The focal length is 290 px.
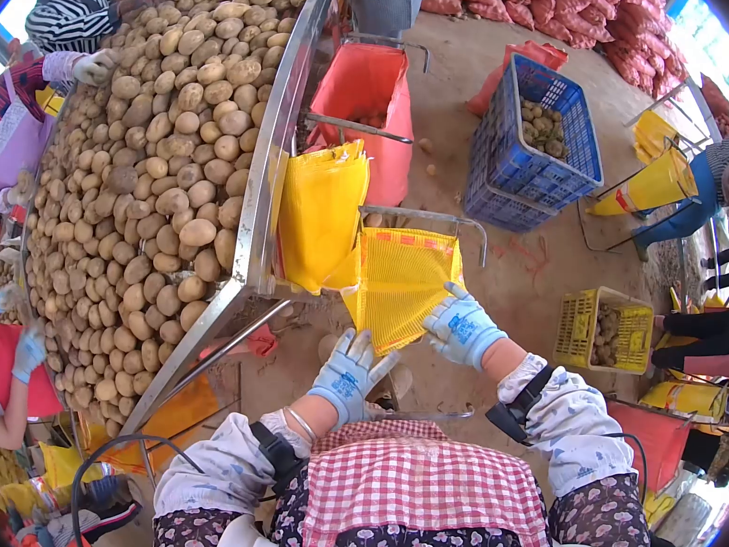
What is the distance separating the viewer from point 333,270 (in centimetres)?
80.6

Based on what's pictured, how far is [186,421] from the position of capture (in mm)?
970

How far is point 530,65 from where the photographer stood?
2.502 feet

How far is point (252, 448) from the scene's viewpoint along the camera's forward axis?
0.919ft

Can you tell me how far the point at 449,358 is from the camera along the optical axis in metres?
0.41

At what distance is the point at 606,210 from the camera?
1.24 meters

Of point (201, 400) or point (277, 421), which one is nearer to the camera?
point (277, 421)

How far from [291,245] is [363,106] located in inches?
19.79

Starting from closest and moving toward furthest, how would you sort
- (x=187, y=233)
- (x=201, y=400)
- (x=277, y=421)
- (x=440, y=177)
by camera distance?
(x=277, y=421), (x=187, y=233), (x=201, y=400), (x=440, y=177)

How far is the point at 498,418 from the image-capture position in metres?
0.33

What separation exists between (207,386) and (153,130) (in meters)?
1.12

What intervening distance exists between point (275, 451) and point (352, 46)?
0.89 metres

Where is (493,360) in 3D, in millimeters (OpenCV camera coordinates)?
(180, 121, 360)

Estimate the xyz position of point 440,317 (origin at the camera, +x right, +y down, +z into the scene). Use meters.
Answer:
(0.114, 0.065, 0.417)

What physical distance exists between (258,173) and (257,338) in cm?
89.7

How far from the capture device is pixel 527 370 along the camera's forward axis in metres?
0.32

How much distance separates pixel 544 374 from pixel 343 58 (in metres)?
0.82

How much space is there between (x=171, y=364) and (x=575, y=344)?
4.707 feet

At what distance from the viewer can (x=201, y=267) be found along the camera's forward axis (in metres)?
0.40

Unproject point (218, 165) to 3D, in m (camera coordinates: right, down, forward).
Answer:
(-0.245, -0.183, 0.418)

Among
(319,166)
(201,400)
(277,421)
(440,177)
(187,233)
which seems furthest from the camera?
(440,177)

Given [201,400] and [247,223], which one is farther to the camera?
[201,400]

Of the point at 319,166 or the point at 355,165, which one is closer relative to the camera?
the point at 319,166
